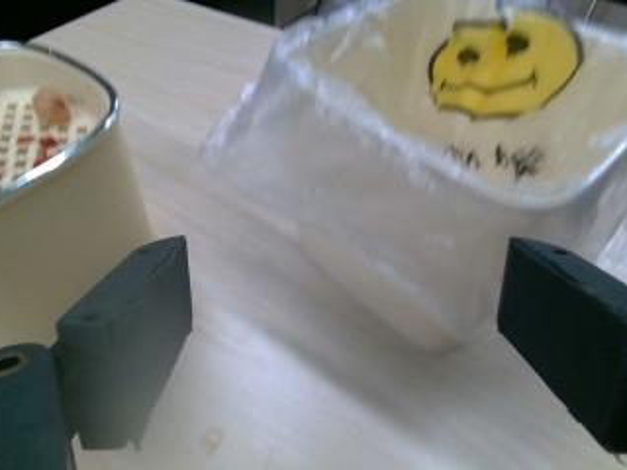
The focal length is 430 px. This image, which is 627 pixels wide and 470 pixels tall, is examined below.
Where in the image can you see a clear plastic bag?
[324, 128]

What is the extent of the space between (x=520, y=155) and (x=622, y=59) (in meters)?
0.078

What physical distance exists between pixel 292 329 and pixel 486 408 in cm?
12.5

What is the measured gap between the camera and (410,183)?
0.196 meters

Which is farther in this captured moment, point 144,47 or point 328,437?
point 144,47

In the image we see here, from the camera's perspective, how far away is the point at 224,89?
0.462m

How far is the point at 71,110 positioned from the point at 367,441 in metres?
0.257

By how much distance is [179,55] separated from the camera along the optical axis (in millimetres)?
507

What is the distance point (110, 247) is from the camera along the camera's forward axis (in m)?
0.240

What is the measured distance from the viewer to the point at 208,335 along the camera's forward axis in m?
0.276

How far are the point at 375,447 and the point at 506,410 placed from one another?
0.081 metres

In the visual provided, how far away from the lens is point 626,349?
0.065 meters

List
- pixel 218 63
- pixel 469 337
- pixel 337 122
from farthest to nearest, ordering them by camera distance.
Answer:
pixel 218 63
pixel 469 337
pixel 337 122

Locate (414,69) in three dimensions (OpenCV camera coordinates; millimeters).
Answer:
(74, -121, 312)

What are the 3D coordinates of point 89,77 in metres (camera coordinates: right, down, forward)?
(-0.125, -0.088, 0.233)

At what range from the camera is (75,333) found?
0.060 meters

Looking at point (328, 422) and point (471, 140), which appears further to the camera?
point (471, 140)

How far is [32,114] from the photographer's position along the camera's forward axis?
0.827 ft
